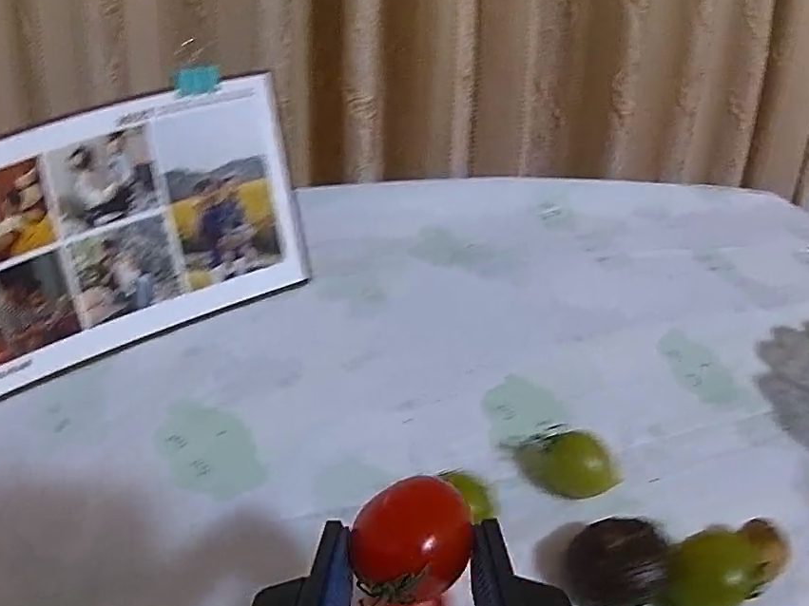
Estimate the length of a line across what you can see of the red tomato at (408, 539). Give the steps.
Physical size ≈ 2.2 cm
Opposite edges: (350, 547), (470, 532)
Size in the image = √((470 − 350)² + (547 − 532)²) = 121 px
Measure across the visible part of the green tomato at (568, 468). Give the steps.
Physical size ≈ 3.0 cm
Opposite edges: (556, 432), (578, 498)
Size in the image = √((578 − 556)² + (498 − 432)²) = 70 px
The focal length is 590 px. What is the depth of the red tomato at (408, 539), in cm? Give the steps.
Depth = focal length × physical size / size in the image = 590 × 2.2 / 121 = 10.7 cm
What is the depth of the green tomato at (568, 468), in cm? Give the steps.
Depth = focal length × physical size / size in the image = 590 × 3.0 / 70 = 25.3 cm
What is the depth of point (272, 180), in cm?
33.9
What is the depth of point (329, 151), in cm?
78.8
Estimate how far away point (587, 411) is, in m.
0.284
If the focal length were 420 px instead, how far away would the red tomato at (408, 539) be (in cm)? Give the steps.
Depth = focal length × physical size / size in the image = 420 × 2.2 / 121 = 7.6 cm
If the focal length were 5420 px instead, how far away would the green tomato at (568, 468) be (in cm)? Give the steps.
Depth = focal length × physical size / size in the image = 5420 × 3.0 / 70 = 232.3 cm
